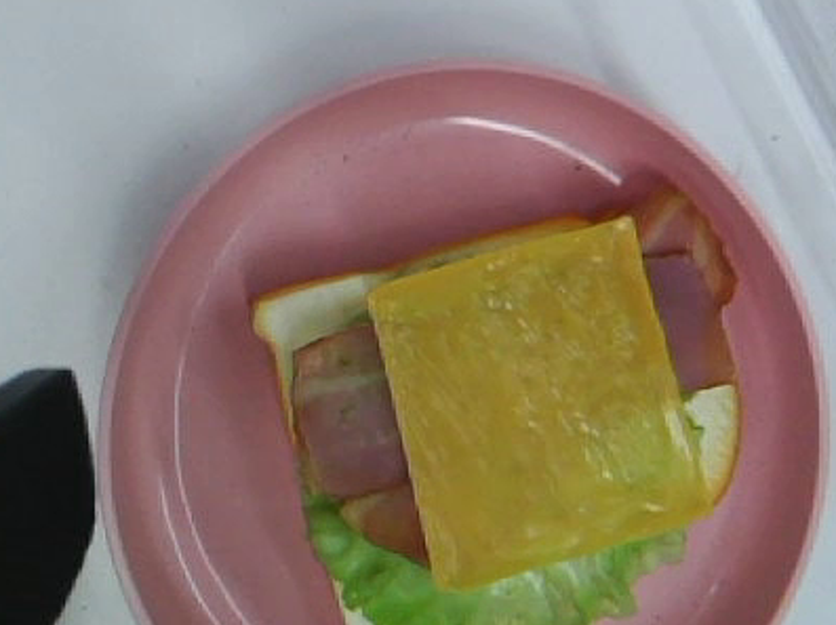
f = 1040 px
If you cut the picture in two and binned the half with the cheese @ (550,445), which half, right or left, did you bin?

Right.

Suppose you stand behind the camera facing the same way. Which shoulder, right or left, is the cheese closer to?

Right.

